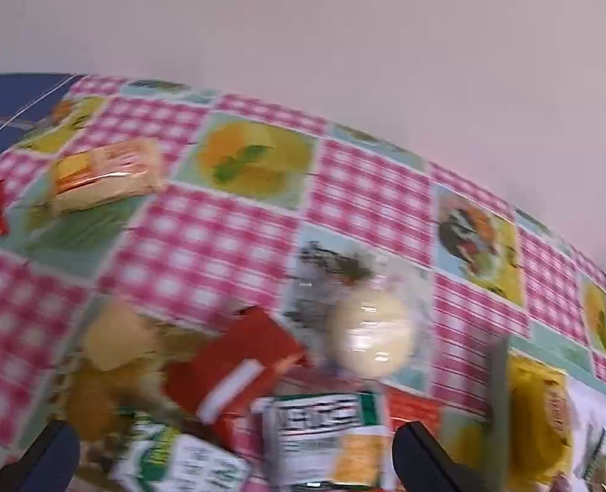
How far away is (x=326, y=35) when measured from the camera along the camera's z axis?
363 millimetres

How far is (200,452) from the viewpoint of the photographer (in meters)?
0.16

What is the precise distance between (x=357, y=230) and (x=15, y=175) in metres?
0.33

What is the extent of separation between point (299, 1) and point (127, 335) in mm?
367

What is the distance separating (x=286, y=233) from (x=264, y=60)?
0.739 feet

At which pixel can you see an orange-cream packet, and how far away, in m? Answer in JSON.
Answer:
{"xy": [105, 175], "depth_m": 0.254}

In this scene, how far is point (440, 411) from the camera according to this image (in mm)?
236

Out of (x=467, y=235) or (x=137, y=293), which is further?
(x=467, y=235)

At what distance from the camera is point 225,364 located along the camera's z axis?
0.19m

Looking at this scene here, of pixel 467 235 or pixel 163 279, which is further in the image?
pixel 467 235

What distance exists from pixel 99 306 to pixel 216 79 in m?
0.32

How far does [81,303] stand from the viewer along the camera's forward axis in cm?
21.6

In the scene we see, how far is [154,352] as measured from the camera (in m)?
0.21

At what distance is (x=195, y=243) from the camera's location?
27.4 cm

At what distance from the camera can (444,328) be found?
285 millimetres

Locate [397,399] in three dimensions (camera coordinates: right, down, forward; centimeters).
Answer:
(6.4, 9.5, 22.1)

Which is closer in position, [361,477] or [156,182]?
[361,477]

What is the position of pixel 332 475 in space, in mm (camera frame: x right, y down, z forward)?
(19, 113, 162)

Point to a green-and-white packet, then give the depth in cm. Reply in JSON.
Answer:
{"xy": [320, 438], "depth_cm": 17.5}

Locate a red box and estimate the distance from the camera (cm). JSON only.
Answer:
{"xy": [235, 375], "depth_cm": 19.0}

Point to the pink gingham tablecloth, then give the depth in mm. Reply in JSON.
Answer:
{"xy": [199, 241], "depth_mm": 276}
